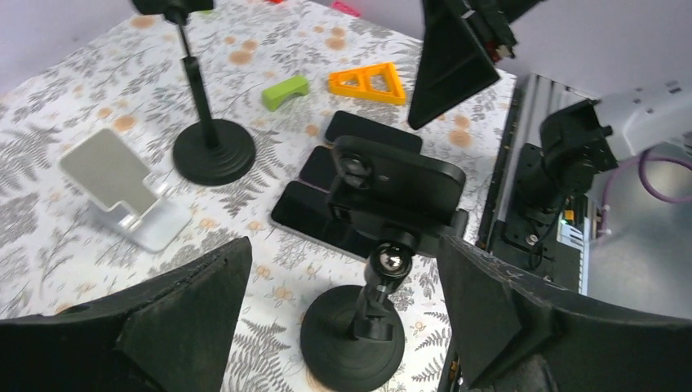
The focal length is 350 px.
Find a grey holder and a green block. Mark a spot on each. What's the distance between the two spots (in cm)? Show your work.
Grey holder: at (102, 167), depth: about 35.3 cm
Green block: at (294, 86), depth: about 55.7 cm
Gap in the image plane: about 22.0 cm
Depth gap = 55.7 - 35.3 = 20.4 cm
Straight-line distance = sqrt(gap in the image plane^2 + depth gap^2) = sqrt(22.0^2 + 20.4^2) = 30.0 cm
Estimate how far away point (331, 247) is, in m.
0.434
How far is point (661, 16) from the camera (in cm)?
56.4
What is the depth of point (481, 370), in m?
0.100
